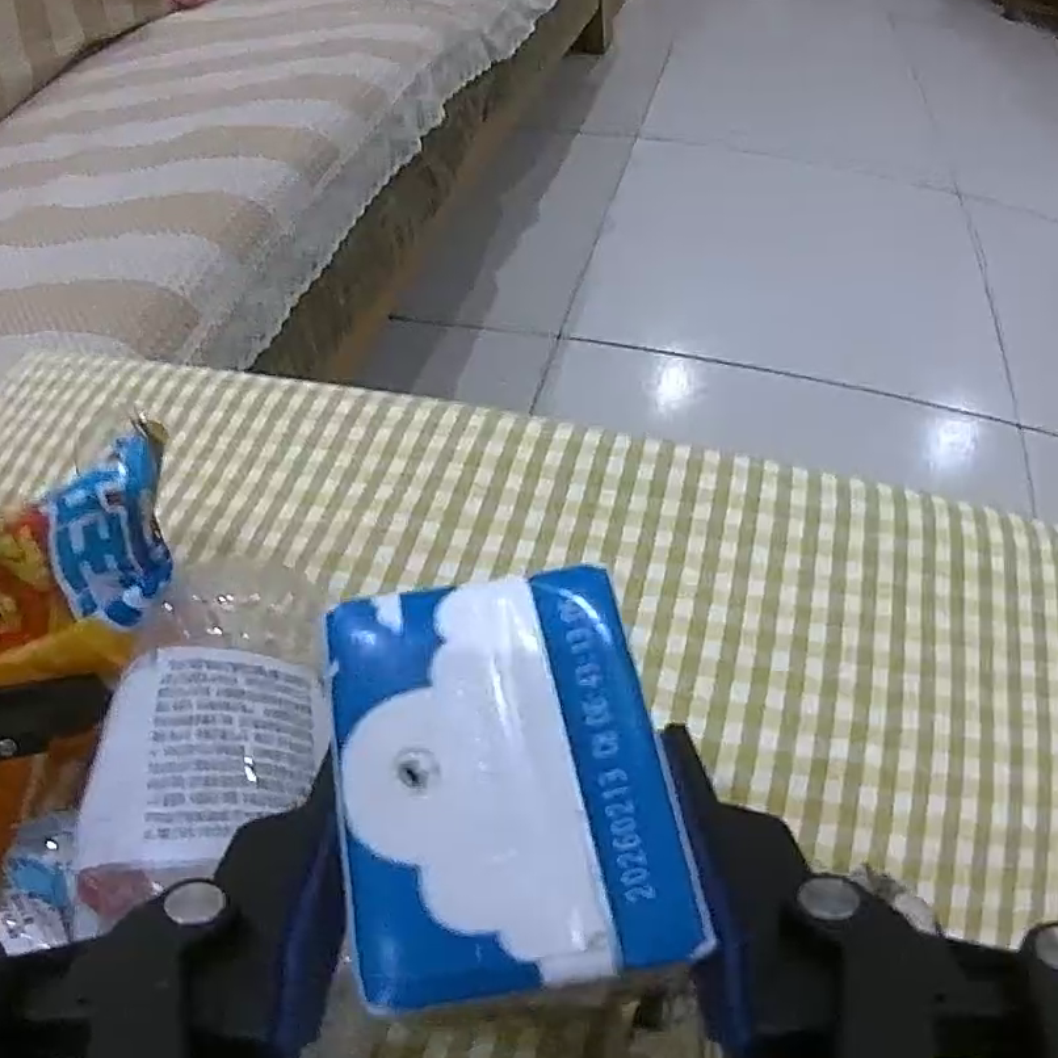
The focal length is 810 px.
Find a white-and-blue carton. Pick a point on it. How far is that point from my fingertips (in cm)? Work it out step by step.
Where the fingertips would meet: pixel (521, 768), depth ≈ 12.9 cm
White-and-blue carton: pixel (513, 831), depth ≈ 8.1 cm
Ahead = object depth - fingertip depth = 8.1 - 12.9 = -4.8 cm
Right of the fingertips ≈ -0.1 cm
Down from the fingertips ≈ -0.6 cm
Straight-line distance = √(ahead² + right² + down²) = √((-4.8)² + (-0.1)² + (-0.6)²) = 4.8 cm
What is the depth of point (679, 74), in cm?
144.0
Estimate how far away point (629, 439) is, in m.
0.27
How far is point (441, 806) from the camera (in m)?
0.08
